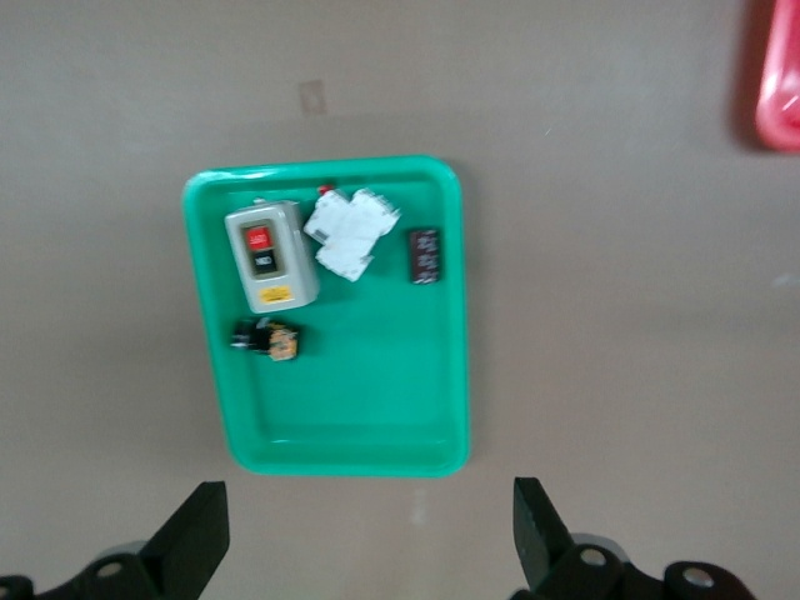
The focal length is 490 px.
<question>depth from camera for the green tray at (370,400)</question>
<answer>0.531 meters</answer>
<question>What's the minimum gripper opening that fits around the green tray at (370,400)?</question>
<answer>0.263 meters</answer>
